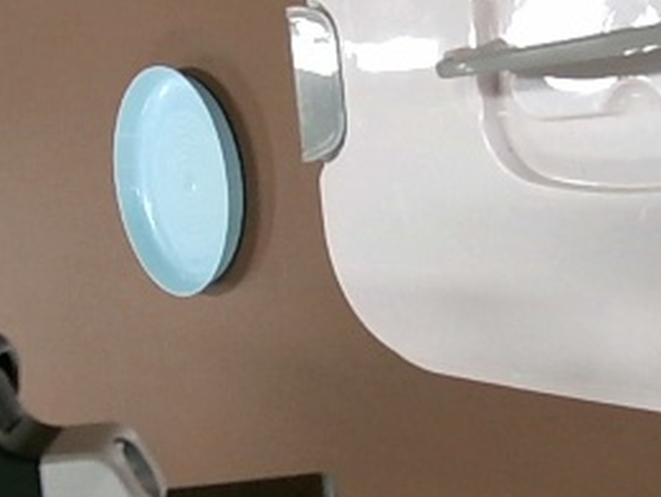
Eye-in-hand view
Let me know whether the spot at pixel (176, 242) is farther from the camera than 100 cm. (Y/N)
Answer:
N
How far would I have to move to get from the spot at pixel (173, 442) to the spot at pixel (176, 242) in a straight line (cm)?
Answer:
20.3
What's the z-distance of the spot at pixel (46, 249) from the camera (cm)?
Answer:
107.6
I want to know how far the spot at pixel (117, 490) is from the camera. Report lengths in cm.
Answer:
18.2
